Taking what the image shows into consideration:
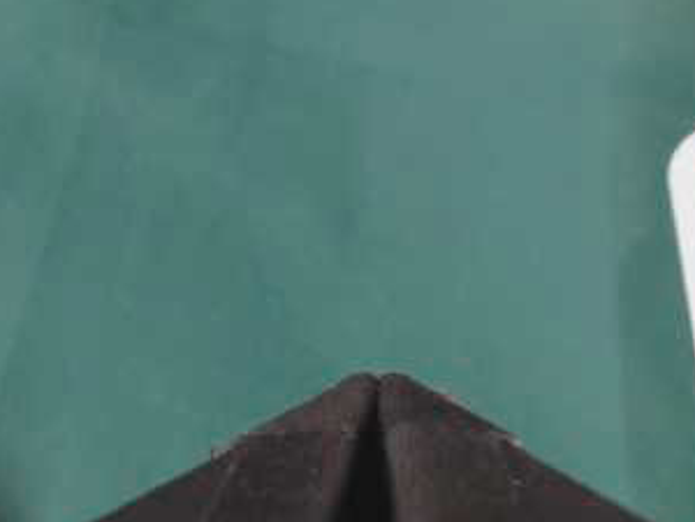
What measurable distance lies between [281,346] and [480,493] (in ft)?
1.082

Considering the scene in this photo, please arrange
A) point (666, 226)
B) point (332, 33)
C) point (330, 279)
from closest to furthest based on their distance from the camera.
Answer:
point (330, 279), point (666, 226), point (332, 33)

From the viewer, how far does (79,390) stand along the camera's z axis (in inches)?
16.46

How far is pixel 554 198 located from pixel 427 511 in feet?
1.311

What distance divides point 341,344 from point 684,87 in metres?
0.189

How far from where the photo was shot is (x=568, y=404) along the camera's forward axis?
1.446 feet

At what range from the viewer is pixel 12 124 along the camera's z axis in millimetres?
486

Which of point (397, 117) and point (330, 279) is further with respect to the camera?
point (397, 117)

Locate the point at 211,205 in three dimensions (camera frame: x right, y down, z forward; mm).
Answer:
(-42, -17, 475)

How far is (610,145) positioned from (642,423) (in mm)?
122

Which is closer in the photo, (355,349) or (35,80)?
(355,349)

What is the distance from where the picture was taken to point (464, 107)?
1.728 ft

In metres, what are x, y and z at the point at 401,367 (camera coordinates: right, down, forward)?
(0.016, 0.031, 0.441)

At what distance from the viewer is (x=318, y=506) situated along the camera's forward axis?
111 mm

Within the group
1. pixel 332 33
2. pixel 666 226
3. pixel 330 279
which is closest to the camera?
pixel 330 279

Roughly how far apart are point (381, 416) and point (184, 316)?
307 millimetres

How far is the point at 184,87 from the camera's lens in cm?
51.1

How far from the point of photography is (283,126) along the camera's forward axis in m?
0.506

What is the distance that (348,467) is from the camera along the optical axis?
0.126m

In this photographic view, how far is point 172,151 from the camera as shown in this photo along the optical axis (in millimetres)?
489

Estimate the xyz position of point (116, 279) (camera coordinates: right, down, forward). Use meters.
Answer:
(-0.068, 0.006, 0.448)

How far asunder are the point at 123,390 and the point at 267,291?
5.8 centimetres
